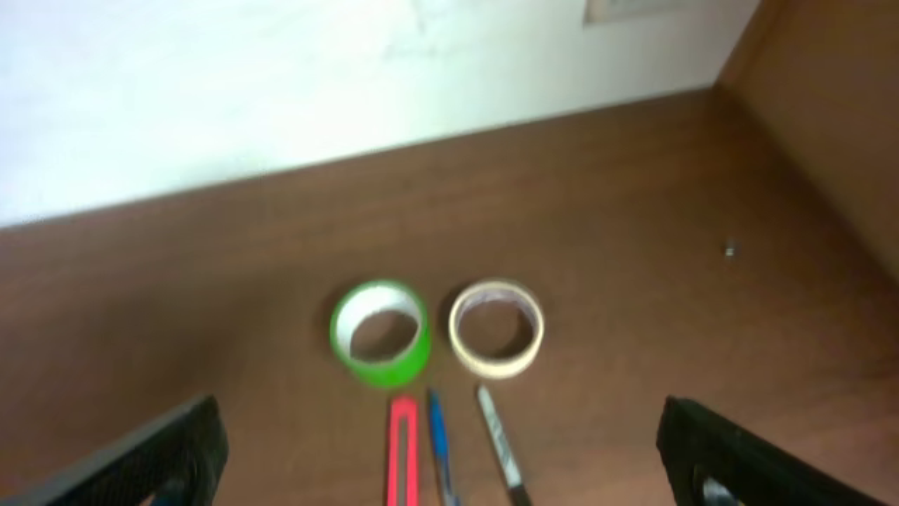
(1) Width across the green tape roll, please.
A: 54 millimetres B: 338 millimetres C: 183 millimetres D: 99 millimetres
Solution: D
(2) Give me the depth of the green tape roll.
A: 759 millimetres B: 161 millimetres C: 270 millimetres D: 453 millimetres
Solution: D
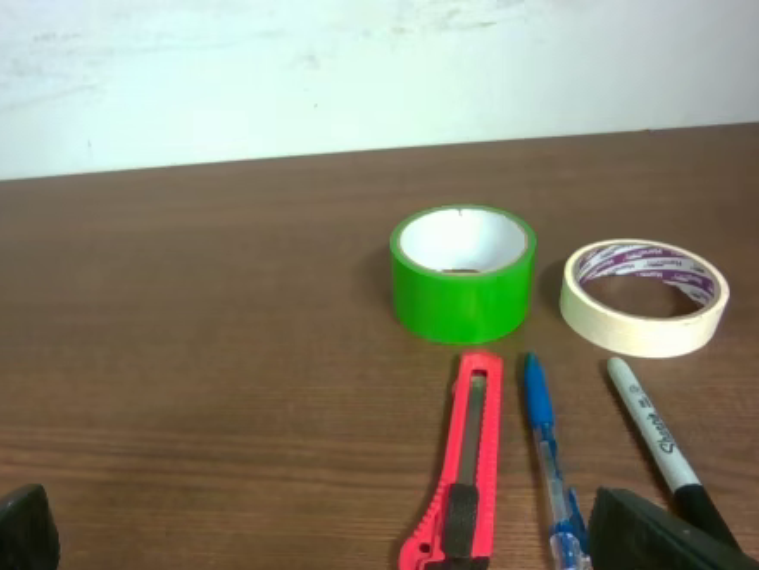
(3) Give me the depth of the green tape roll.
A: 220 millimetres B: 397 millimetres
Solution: B
